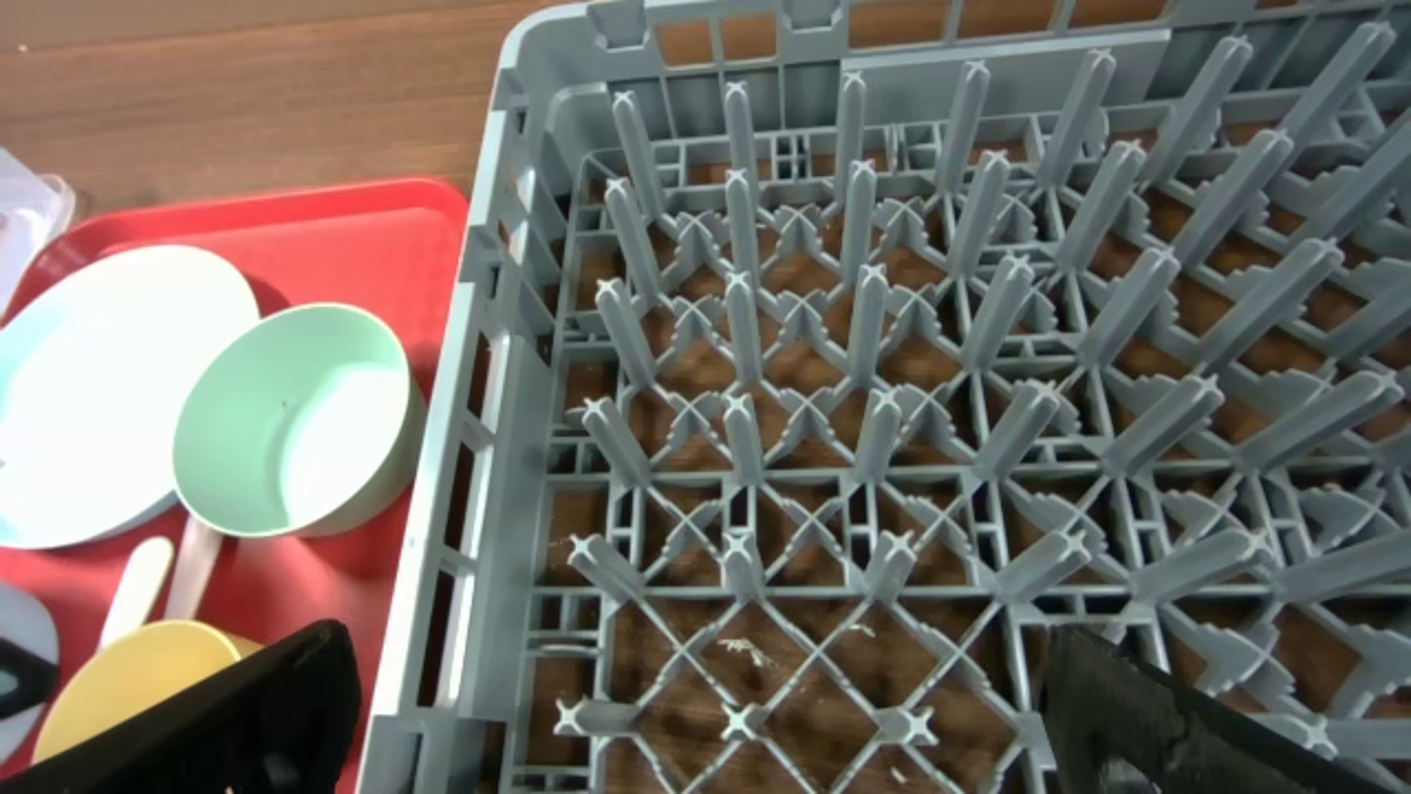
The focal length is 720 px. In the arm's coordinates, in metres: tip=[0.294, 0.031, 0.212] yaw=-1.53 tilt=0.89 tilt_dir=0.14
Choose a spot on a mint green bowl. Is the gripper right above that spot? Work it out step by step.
Mint green bowl: pixel (300, 420)
Going straight down, the gripper lands at: (759, 716)
Gap right in the picture ≈ -0.239 m
Gap up in the picture ≈ 0.141 m
Picture right, in the arm's axes = (cos(yaw), sin(yaw)) = (cos(-1.53), sin(-1.53)) = (0.041, -0.999)
Picture up, in the arm's axes = (-sin(yaw), cos(yaw)) = (0.999, 0.041)
Move = gap right * picture right + gap up * picture up = -0.239 * (0.041, -0.999) + 0.141 * (0.999, 0.041) = (0.131, 0.245) m
Goal = tip + move = (0.294, 0.031) + (0.131, 0.245) = (0.425, 0.276) m
Length of the move = sqrt(0.131^2 + 0.245^2) = 0.278 m
Lined up (within 0.02 m)? 0.278 >= 0.02, so no
